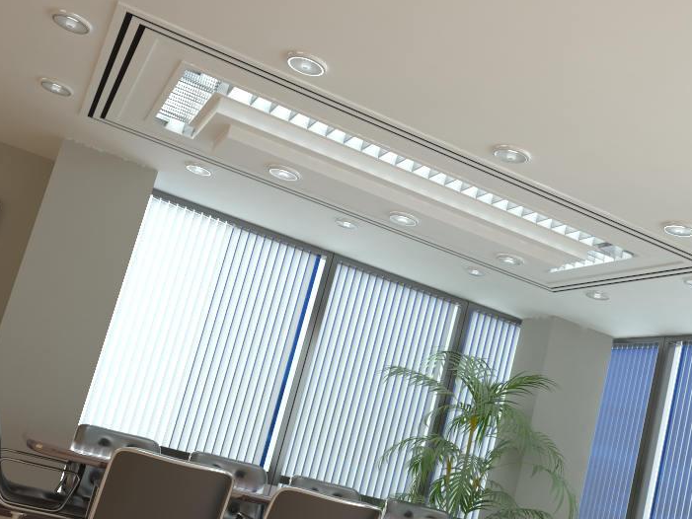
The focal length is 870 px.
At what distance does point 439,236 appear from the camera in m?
6.60

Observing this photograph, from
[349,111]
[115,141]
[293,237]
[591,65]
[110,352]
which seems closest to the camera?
[591,65]

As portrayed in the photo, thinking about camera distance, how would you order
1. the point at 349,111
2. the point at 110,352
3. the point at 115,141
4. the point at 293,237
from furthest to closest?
the point at 293,237 > the point at 110,352 > the point at 115,141 > the point at 349,111

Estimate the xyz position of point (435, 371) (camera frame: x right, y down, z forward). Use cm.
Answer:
(96, 120, 921)

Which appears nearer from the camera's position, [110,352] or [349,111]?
[349,111]

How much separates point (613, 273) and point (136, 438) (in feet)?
13.0

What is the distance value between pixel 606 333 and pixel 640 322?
33.4 inches

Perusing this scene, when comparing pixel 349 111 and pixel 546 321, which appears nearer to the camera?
pixel 349 111

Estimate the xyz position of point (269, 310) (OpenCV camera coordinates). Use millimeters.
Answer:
(-760, 508, 8663)

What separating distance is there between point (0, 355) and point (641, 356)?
20.3ft

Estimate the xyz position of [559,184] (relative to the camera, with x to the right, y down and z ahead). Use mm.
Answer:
(1340, -473, 5443)

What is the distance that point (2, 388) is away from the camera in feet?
22.8

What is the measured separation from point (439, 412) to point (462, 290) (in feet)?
4.32

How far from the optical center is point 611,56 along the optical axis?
3852 millimetres

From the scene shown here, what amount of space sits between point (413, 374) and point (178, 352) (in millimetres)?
2456

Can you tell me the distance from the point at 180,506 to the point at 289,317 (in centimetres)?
430

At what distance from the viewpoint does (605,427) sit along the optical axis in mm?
9148

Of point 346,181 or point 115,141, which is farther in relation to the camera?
point 115,141

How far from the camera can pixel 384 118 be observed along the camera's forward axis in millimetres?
5168

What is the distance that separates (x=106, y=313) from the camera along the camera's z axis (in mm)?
7305

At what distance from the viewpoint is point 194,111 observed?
6063 mm

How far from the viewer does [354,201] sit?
632cm

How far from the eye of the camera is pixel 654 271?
21.6 ft
